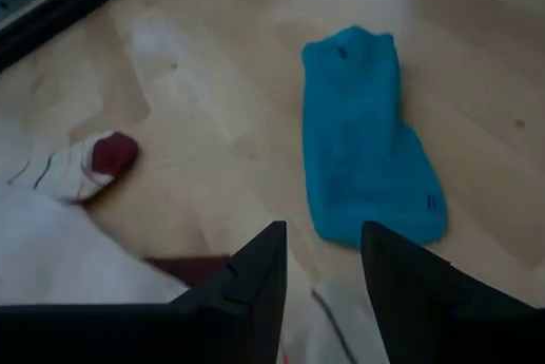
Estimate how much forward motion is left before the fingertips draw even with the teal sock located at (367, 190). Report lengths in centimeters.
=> 8.0
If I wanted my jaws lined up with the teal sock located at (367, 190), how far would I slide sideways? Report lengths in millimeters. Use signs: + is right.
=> 32
